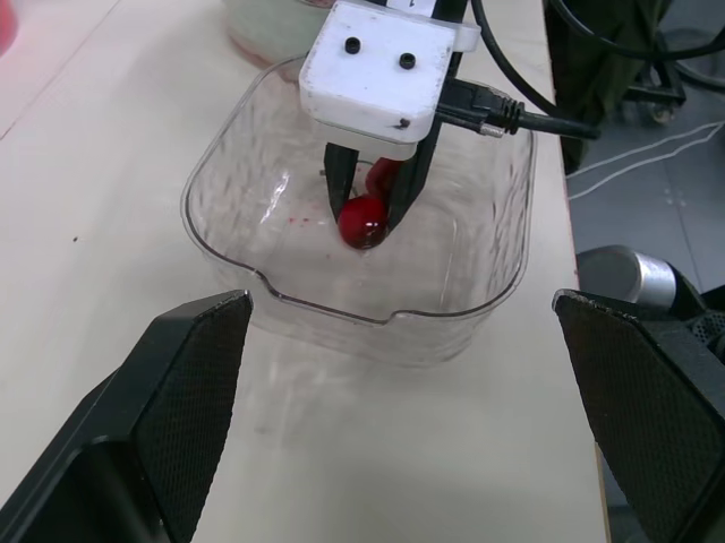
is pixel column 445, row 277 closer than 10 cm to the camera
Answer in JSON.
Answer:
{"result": false}
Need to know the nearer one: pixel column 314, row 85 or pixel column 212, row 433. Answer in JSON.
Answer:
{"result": "pixel column 212, row 433"}
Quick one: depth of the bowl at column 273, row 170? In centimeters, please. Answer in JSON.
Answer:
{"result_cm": 28.9}
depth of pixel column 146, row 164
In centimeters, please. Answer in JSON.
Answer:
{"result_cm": 29.6}
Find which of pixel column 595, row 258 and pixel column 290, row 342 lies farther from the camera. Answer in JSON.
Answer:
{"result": "pixel column 595, row 258"}
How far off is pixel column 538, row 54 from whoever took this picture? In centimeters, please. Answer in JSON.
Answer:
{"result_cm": 39.6}
